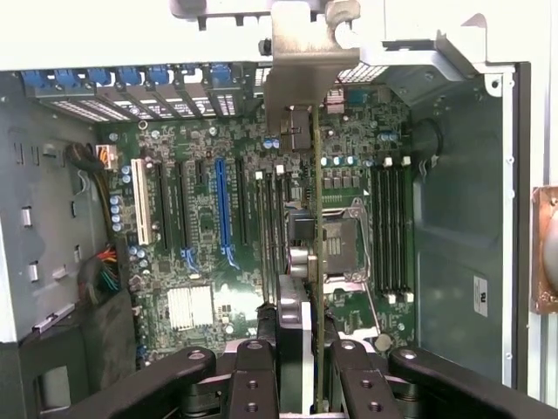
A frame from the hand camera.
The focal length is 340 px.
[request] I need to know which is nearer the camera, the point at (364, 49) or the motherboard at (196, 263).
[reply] the point at (364, 49)
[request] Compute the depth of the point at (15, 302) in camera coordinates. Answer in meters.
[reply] 0.214 m
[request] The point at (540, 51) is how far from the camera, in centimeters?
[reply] 22.1 cm
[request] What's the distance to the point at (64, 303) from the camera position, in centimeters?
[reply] 26.8 cm
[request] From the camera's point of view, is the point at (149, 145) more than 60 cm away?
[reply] no
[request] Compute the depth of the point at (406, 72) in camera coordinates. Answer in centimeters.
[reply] 27.1 cm
